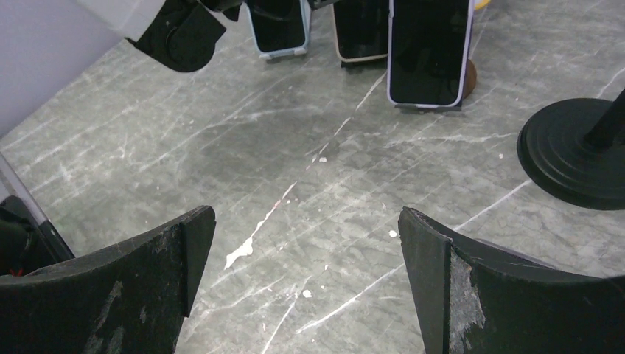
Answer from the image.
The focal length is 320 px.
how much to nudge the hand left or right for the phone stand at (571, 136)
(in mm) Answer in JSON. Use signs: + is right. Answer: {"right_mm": 233}
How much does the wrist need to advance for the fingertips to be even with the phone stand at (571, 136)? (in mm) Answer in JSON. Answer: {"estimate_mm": 129}
